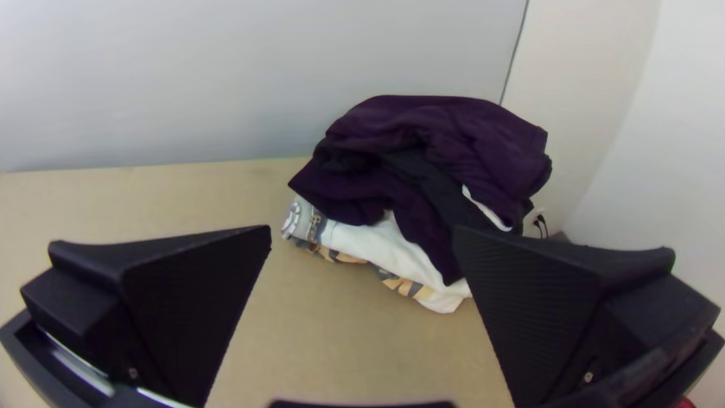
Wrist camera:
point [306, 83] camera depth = 528 mm
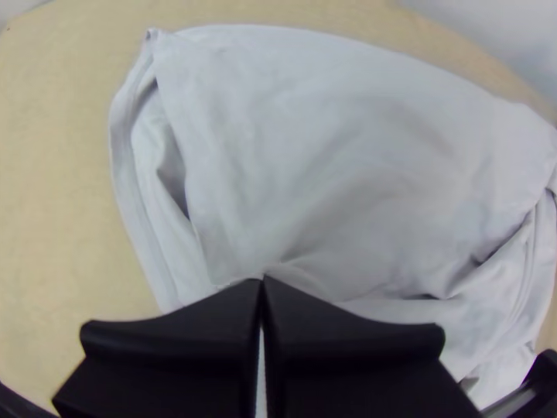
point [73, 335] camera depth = 157 mm
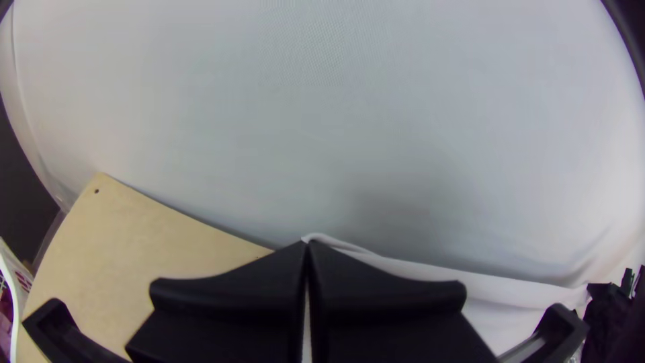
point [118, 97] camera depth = 146 mm
